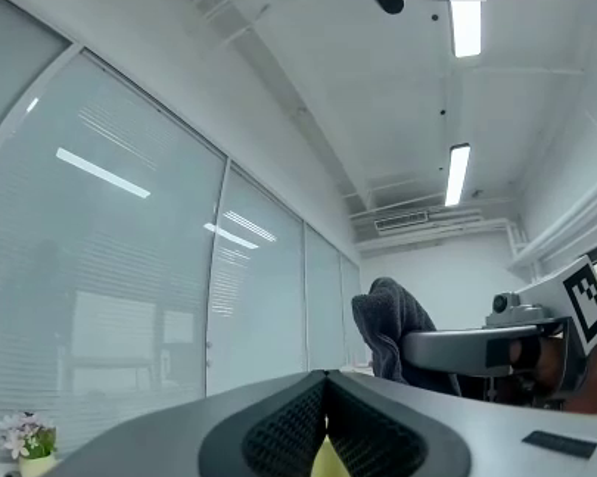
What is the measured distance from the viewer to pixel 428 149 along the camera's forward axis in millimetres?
2437

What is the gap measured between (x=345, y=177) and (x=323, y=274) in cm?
151.1

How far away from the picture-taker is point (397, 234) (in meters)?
3.371

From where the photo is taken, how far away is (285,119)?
7.342 ft

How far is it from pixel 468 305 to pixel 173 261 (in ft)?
12.203

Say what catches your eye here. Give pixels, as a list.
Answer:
- glass wall [133,281]

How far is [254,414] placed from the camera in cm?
5.9

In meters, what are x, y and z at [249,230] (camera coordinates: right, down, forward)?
(-0.328, -0.057, 1.502)

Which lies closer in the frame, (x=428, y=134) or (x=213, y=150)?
(x=213, y=150)

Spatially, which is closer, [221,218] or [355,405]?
[355,405]

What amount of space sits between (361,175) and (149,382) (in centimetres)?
302.7

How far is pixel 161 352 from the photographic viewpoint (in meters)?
0.820

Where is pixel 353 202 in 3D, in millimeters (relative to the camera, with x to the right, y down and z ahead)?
(867, -591, 3495)

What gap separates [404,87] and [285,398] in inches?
100.79

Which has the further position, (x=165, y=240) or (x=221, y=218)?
(x=221, y=218)

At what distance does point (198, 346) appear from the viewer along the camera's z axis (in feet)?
3.214

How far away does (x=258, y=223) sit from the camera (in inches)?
62.98

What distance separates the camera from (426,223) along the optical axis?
313.9 cm
